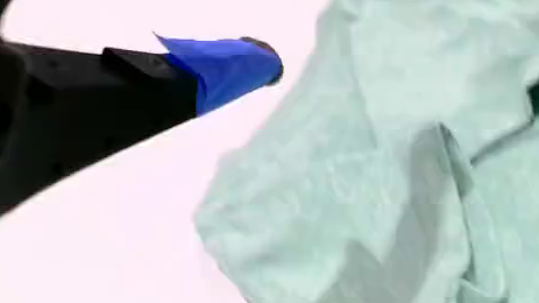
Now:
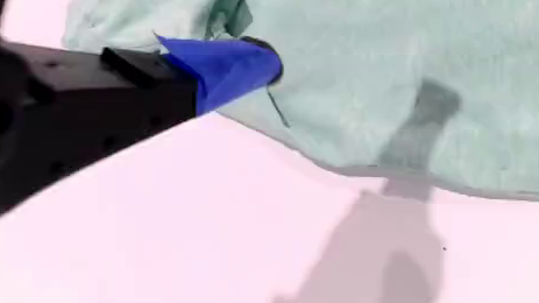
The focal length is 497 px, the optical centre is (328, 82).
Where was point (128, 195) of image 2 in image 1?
out of view
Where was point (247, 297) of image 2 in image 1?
out of view
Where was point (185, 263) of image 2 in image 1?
out of view
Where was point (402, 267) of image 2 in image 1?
out of view
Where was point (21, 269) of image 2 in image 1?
out of view
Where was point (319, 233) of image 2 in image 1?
out of view
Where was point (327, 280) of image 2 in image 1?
out of view
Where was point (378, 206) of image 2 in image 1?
out of view
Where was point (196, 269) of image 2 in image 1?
out of view
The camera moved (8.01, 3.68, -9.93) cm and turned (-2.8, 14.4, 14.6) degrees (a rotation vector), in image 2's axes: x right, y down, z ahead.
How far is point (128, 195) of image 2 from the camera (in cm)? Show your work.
Match in image 1: out of view, so can't triangulate
Estimated depth ~ 25.5 cm
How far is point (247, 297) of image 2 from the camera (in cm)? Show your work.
Match in image 1: out of view, so can't triangulate
Estimated depth ~ 19.3 cm
